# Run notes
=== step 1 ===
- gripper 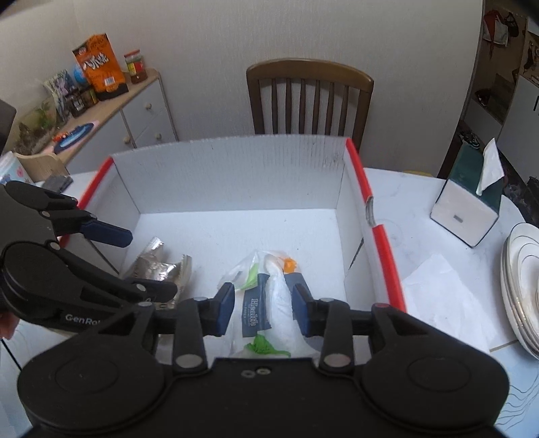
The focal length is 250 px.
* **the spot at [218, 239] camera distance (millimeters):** 299
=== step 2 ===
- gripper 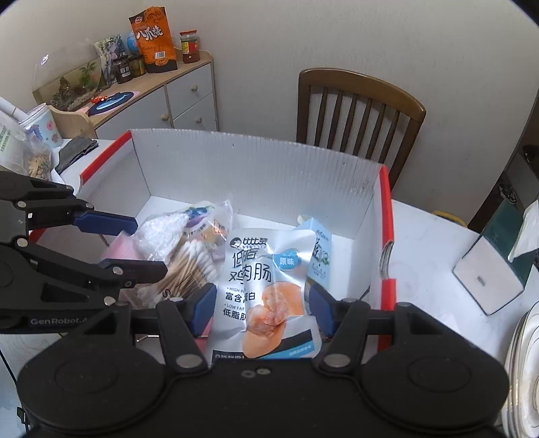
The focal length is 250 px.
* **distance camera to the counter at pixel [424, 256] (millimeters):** 266
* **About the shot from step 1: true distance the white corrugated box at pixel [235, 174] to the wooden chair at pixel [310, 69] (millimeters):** 706
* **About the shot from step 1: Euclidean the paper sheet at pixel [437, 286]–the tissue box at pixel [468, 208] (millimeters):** 109
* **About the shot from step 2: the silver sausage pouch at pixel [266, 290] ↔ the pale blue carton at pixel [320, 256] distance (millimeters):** 93
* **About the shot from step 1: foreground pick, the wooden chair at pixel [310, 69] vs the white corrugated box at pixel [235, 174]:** white corrugated box
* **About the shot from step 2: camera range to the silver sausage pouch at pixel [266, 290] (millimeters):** 145
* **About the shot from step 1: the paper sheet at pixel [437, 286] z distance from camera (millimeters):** 235
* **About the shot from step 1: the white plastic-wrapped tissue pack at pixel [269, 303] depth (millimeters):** 197
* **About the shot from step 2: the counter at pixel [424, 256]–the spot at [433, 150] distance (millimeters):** 782
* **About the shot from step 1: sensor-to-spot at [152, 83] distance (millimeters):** 768
